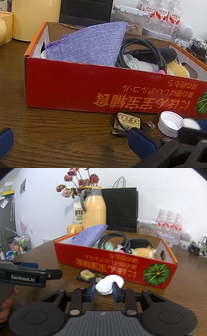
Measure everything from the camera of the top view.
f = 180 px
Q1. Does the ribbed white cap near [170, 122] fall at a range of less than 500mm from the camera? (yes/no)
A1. yes

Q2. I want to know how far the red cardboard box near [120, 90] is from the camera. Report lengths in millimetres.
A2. 224

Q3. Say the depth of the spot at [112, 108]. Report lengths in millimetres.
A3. 239

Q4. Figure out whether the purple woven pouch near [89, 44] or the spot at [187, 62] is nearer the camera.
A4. purple woven pouch near [89, 44]

